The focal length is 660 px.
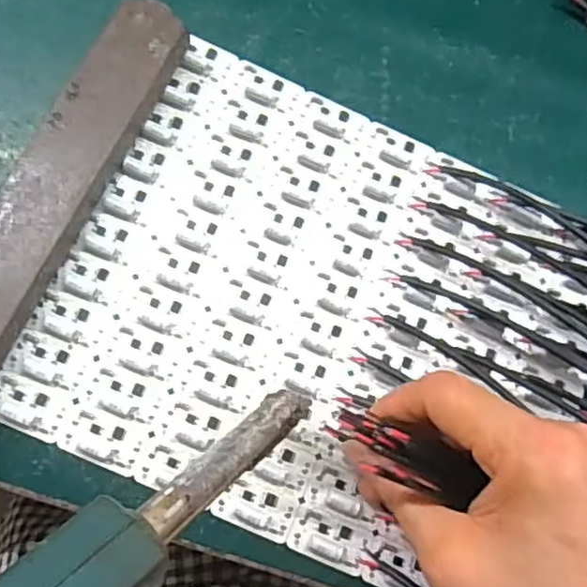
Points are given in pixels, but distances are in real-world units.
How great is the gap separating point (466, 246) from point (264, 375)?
0.116 meters

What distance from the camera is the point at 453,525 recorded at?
0.230 m

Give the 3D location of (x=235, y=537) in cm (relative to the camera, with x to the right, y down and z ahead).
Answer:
(-2.4, 10.3, 27.2)

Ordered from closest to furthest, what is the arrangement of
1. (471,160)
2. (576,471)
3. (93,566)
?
(93,566) → (576,471) → (471,160)

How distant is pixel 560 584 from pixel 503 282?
148mm

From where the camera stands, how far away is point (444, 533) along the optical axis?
0.229 m

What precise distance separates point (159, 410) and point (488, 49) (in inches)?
9.64

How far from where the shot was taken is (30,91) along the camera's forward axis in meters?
0.291

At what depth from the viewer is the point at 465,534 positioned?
8.87 inches

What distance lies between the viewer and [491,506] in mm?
224

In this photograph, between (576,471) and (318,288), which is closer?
(576,471)

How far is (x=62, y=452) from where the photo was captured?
0.265 m

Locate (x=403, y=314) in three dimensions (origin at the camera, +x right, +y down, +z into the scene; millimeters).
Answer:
(50, 10, 307)

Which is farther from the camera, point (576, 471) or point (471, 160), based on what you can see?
point (471, 160)

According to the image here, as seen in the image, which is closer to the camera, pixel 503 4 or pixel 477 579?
pixel 477 579

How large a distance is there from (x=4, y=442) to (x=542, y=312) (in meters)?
0.249

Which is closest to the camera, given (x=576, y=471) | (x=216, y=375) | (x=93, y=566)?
(x=93, y=566)

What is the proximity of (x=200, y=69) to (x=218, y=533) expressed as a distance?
210 millimetres

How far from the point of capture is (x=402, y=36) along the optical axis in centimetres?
34.0

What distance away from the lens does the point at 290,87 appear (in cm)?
31.9

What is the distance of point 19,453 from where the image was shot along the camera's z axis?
10.30 inches

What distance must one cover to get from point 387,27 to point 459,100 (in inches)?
2.02

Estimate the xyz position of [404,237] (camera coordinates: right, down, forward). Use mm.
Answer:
(51, -26, 314)
